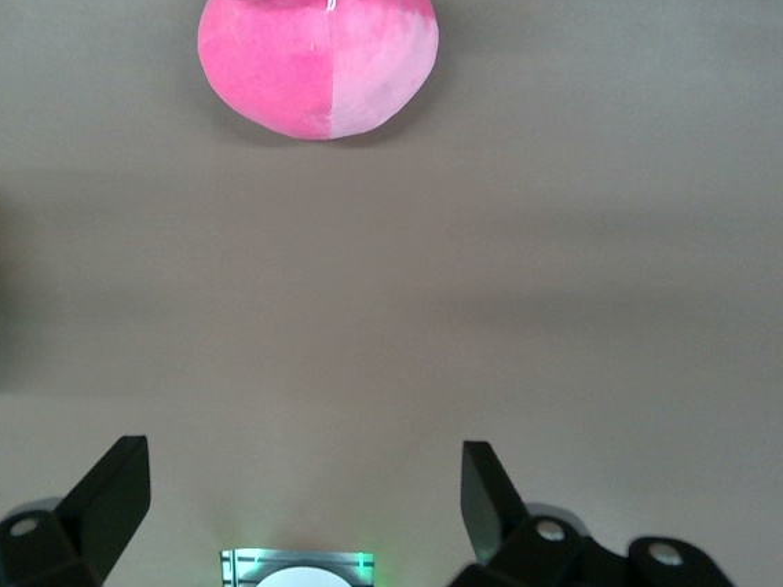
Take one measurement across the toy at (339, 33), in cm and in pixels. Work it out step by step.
Real span ≈ 18.6 cm
Edges: (198, 33), (438, 33)
Span in the image = 438 - 198 = 240 px
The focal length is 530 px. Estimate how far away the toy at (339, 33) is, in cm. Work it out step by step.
Distance = focal length * real span / span in the image = 530 * 18.6 / 240 = 41.1 cm
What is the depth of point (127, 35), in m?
0.49
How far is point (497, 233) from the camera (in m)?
0.54
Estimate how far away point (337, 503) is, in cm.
65.0
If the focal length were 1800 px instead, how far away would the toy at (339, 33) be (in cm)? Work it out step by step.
Distance = focal length * real span / span in the image = 1800 * 18.6 / 240 = 139.5 cm
